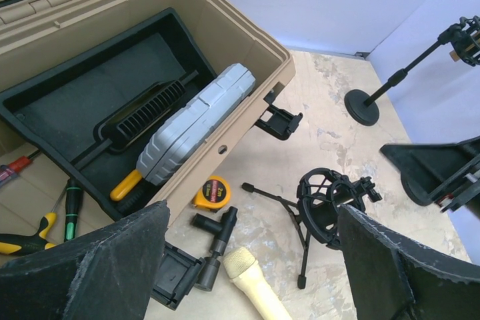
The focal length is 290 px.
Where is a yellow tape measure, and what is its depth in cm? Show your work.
Position in the image: (212, 197)
Edges: (204, 208), (225, 181)
Apparent size = sqrt((225 - 204)^2 + (208 - 181)^2) = 34 px
Real size: about 5.7 cm
Distance = focal length * real size / apparent size = 290 * 5.7 / 34 = 48.6 cm
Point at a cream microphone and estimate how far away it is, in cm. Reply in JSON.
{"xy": [244, 270], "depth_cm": 40.2}
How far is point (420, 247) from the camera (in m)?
0.09
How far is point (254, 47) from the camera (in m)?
0.45
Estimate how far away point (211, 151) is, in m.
0.31
